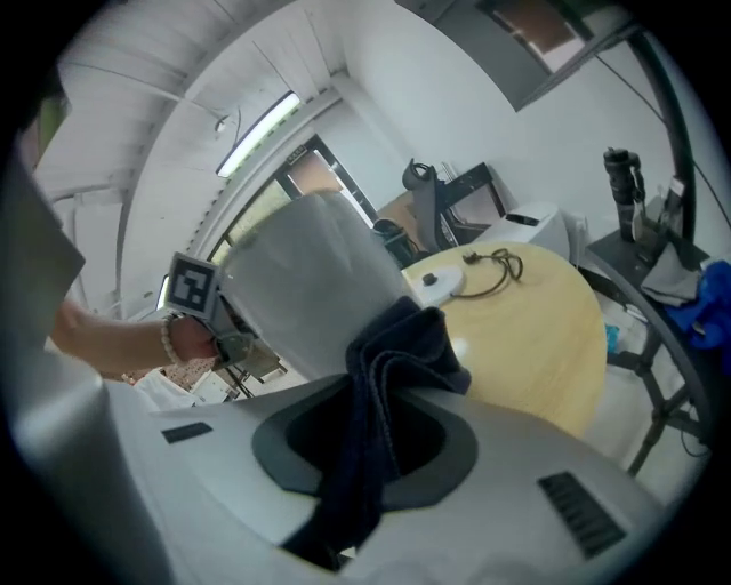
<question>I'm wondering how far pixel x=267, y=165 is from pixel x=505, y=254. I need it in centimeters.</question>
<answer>304.6 centimeters</answer>
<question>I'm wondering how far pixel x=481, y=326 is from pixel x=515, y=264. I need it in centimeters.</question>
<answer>13.8 centimeters</answer>
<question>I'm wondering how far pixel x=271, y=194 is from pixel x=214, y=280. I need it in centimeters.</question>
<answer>313.0 centimeters</answer>
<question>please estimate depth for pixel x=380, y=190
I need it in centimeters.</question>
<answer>218.2 centimeters</answer>
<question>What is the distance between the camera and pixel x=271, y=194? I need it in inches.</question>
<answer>96.3 inches</answer>
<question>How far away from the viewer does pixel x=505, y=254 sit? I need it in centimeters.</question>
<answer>27.5 centimeters</answer>
